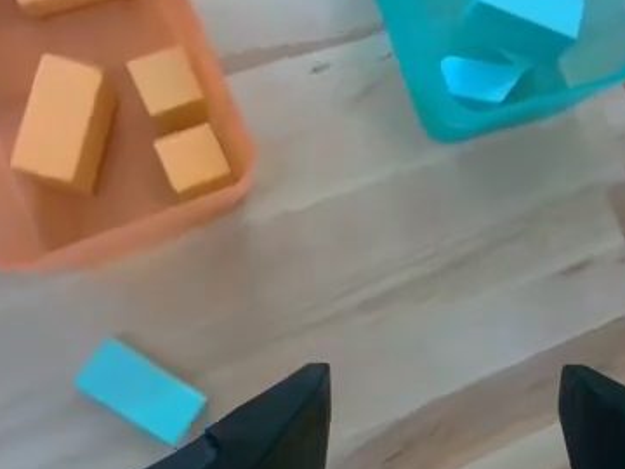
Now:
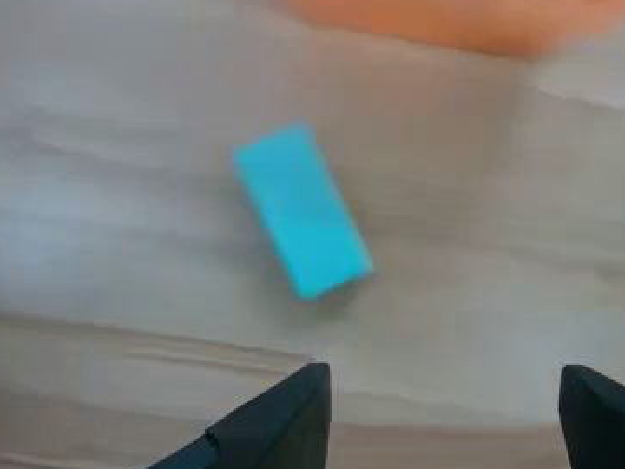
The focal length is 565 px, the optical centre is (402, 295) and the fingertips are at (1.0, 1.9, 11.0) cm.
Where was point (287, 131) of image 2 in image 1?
[100, 348]
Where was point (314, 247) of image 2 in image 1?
[159, 408]
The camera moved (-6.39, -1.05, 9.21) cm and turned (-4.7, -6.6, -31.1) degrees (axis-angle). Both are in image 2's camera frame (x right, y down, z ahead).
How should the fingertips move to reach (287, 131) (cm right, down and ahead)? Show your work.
Match in image 1: (100, 348)
Lens distortion: small
Without the rotation = (100, 348) rotated by (4.7, 6.6, 31.1) degrees = (202, 163)
Shift in x = 202 - 287 = -85 px
Pixels from centre = 202 - 402 = -200 px
Depth = (focal length * move right - pixels from centre * move ahead) / shift = (565 * (-6.39) - (-200) * 9.21) / (-85) = (-3610.35 - (-1842)) / (-85) = -1768.35 / (-85) = 20.8 cm
Right of the camera = (x - centre x) * depth / focal length = (287 - 402) * 20.8 / 565 = -4.2 cm
Down from the camera = (y - centre y) * depth / focal length = (131 - 295) * 20.8 / 565 = -6.0 cm
Offset = (right, down, depth) - fingertips = (-4.2, -6.0, 20.8) - (1.0, 1.9, 11.0) = (-5.2, -7.9, 9.8) cm
Between the fingers? no
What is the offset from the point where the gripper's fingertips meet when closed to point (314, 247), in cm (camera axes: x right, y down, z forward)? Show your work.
Match in image 1: (159, 408)
Lens distortion: small
Without the rotation = (159, 408) rotated by (4.7, 6.6, 31.1) degrees = (221, 241)
Shift in x = 221 - 314 = -93 px
Pixels from centre = 221 - 402 = -181 px
Depth = (focal length * move right - pixels from centre * move ahead) / shift = (565 * (-6.39) - (-181) * 9.21) / (-93) = (-3610.35 - (-1667.01)) / (-93) = -1943.34 / (-93) = 20.9 cm
Right of the camera = (x - centre x) * depth / focal length = (314 - 402) * 20.9 / 565 = -3.3 cm
Down from the camera = (y - centre y) * depth / focal length = (247 - 295) * 20.9 / 565 = -1.8 cm
Offset = (right, down, depth) - fingertips = (-3.3, -1.8, 20.9) - (1.0, 1.9, 11.0) = (-4.3, -3.7, 9.9) cm
Between the fingers? no
